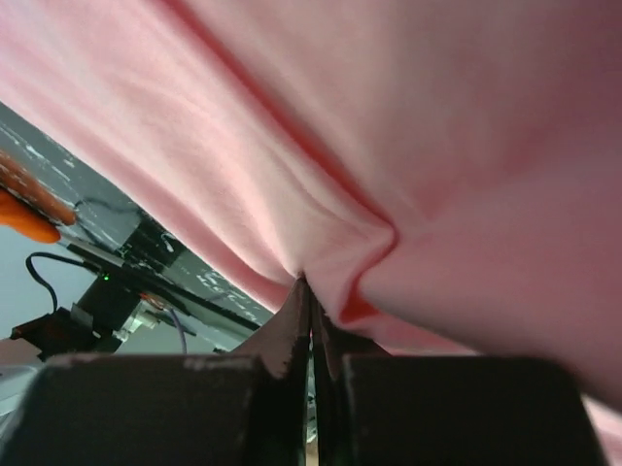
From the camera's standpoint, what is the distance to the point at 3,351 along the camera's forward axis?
384 millimetres

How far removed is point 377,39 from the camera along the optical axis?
0.068 m

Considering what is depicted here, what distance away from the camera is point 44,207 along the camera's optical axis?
1.179ft

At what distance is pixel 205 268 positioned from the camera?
0.800ft

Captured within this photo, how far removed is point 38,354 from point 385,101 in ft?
1.541

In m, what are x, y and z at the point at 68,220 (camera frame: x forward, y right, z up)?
(0.359, -0.234, 0.016)

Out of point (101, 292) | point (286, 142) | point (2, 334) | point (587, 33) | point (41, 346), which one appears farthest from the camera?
point (2, 334)

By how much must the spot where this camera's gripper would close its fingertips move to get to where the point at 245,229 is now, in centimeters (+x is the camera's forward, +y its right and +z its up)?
(0.1, -2.6, 2.2)

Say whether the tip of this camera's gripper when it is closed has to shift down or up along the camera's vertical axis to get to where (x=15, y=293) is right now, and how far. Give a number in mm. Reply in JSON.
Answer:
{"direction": "down", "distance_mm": 82}

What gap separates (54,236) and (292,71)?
0.455m

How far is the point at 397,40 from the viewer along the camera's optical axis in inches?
2.63

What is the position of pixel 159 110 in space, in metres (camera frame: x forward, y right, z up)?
(0.119, -0.049, 0.040)

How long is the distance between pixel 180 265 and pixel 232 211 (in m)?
0.153

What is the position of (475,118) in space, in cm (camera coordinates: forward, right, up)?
(7.3, 3.1, 2.3)

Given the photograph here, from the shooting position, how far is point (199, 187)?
142mm

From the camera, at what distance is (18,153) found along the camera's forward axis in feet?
0.735

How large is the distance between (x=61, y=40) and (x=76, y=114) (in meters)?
0.038

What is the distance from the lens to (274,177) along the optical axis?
0.372 feet

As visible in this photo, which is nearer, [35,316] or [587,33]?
[587,33]

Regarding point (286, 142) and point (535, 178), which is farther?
point (286, 142)

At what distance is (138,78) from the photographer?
111mm

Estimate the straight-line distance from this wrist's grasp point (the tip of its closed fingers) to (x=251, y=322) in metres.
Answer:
0.221

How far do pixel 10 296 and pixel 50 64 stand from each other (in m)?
0.723

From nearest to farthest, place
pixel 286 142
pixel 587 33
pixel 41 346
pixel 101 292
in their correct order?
1. pixel 587 33
2. pixel 286 142
3. pixel 41 346
4. pixel 101 292

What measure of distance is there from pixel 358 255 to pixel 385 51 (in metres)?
0.060

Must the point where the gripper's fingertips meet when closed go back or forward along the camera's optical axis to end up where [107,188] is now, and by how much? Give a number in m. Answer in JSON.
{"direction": "forward", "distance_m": 0.051}

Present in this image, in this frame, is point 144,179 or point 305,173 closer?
point 305,173
